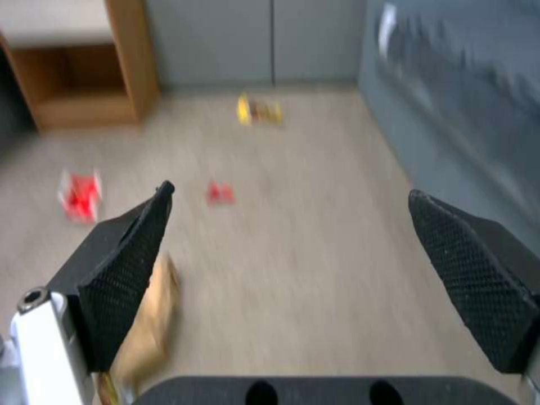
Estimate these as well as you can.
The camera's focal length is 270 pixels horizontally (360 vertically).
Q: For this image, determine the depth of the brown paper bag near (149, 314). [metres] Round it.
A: 0.46 m
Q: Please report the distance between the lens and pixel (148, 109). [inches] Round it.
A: 44 in
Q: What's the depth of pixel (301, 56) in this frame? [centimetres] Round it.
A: 117 cm
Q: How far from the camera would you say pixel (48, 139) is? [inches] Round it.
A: 38 in
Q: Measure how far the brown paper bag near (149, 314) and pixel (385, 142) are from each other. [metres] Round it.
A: 0.77 m
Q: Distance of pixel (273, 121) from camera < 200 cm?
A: Yes
